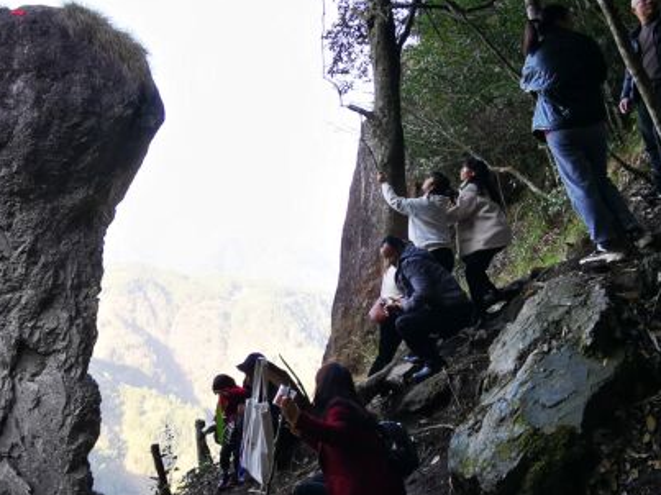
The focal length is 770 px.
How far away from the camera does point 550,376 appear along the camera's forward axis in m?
4.85

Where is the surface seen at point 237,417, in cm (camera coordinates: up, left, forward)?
(-174, 96, 789)

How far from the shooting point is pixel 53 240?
12.4 m

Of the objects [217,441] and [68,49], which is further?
[68,49]

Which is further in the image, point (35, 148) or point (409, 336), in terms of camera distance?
point (35, 148)

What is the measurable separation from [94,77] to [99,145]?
1146 millimetres

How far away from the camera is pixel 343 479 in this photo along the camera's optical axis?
4.42 m

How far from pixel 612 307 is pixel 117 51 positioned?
1041cm

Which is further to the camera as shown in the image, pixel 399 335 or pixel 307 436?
pixel 399 335

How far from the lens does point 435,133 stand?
527 inches

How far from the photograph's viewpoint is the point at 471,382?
6.41 meters

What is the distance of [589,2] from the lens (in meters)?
9.79

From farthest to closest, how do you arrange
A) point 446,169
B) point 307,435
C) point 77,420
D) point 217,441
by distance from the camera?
point 446,169 > point 77,420 > point 217,441 > point 307,435

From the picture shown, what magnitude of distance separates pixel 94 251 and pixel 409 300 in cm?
773

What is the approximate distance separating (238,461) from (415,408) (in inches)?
91.8

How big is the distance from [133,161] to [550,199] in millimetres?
7184

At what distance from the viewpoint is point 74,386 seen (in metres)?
12.0

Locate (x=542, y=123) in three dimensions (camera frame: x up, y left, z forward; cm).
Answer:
(96, -163, 608)

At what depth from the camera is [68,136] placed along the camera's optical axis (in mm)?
12314

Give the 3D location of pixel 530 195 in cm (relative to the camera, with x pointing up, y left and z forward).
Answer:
(86, -332, 1311)

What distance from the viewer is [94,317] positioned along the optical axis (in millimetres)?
12702

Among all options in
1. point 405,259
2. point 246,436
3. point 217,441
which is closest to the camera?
point 246,436

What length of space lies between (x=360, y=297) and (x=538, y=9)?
9078 mm
